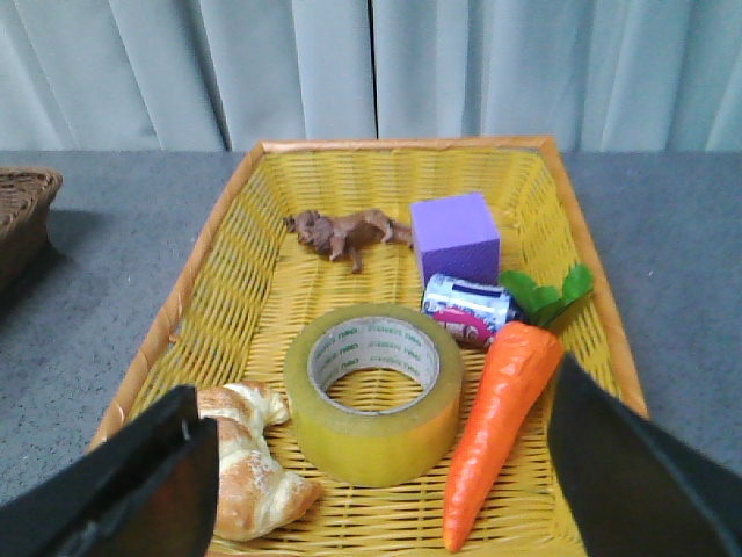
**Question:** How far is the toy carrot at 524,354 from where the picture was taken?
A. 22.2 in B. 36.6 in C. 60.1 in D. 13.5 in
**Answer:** D

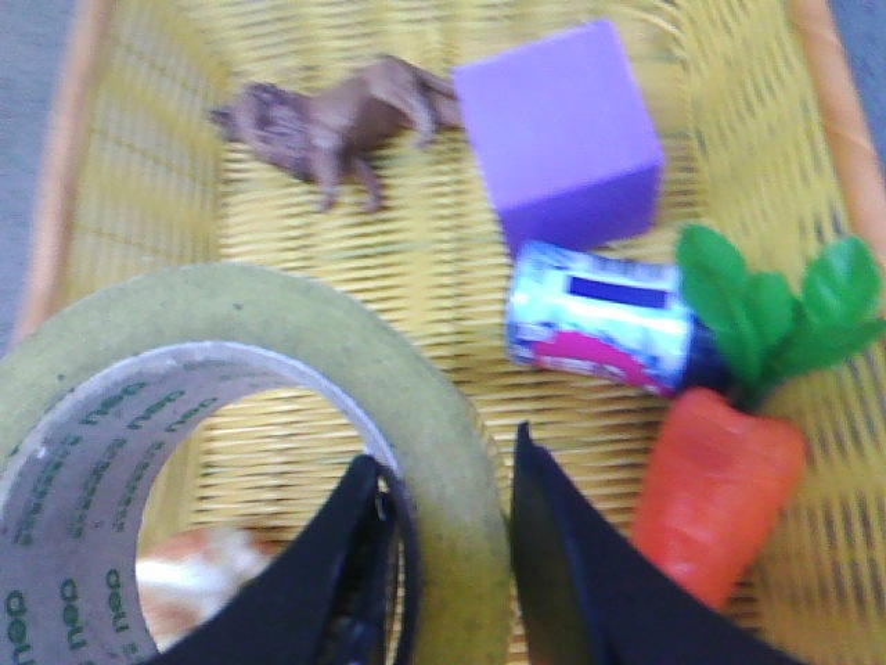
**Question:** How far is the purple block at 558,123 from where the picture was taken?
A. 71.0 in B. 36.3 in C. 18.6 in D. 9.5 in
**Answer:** D

